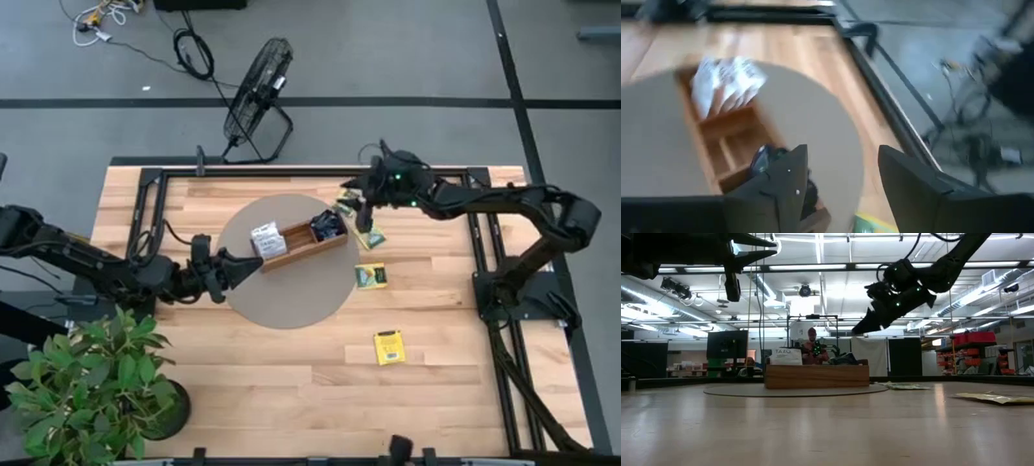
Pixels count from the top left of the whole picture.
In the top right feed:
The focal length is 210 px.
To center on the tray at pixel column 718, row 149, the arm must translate left.
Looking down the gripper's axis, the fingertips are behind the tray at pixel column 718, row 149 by 0.129 meters.
